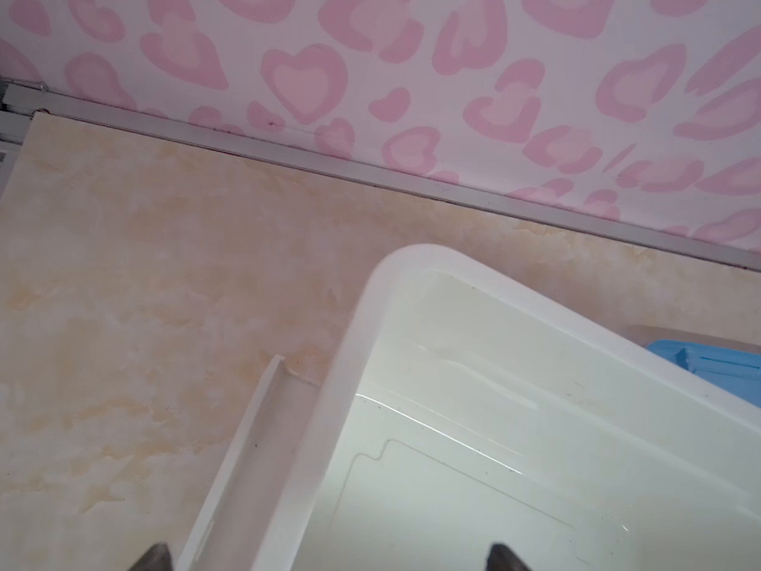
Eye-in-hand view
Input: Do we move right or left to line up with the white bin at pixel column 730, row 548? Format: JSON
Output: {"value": "right"}
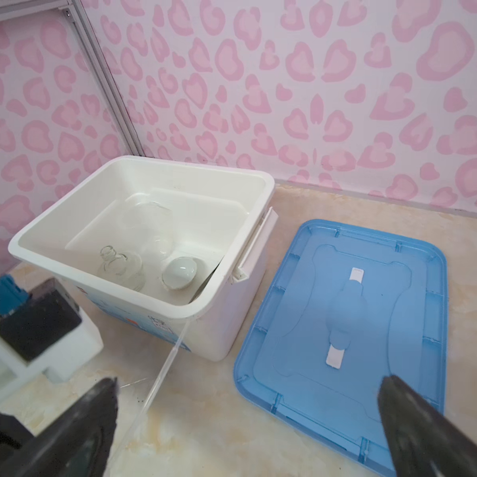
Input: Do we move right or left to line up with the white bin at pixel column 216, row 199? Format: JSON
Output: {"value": "left"}
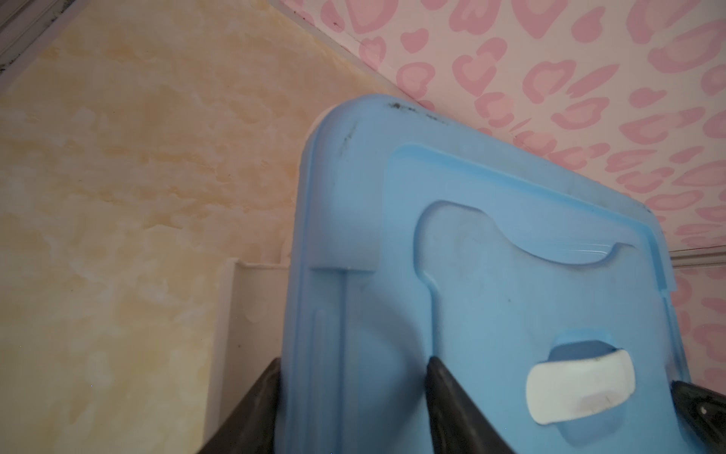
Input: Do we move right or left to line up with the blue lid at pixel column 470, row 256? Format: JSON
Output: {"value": "right"}
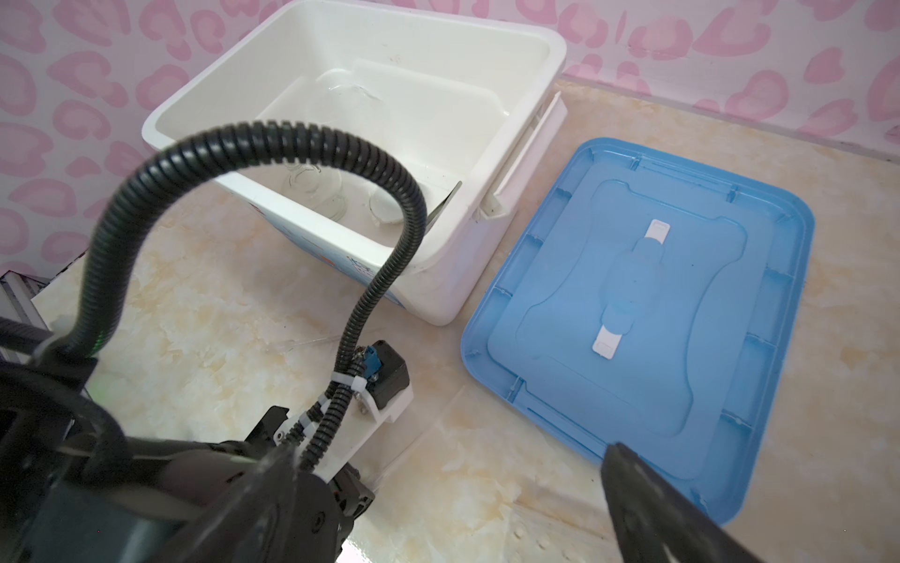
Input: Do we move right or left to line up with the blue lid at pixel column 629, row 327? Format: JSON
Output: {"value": "right"}
